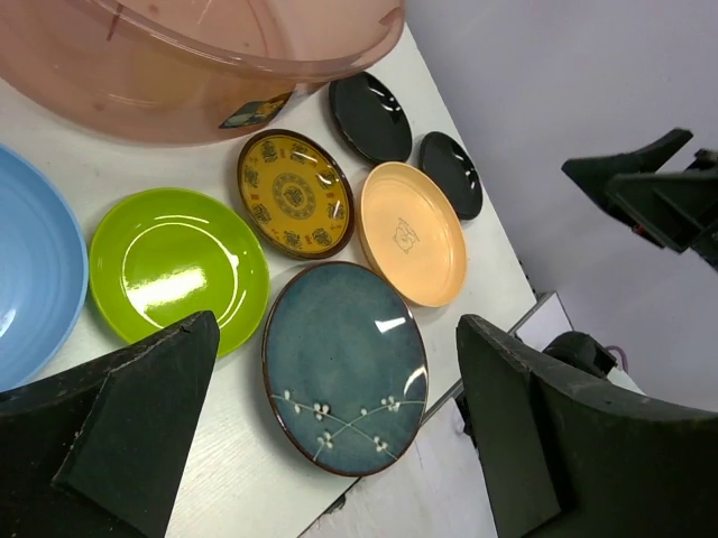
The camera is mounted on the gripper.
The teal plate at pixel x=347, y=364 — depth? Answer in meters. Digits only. 0.460
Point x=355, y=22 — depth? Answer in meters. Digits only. 0.468
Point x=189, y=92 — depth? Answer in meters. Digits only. 0.315
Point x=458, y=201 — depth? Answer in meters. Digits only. 0.689
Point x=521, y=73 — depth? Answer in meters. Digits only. 0.742
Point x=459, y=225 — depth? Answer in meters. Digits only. 0.636
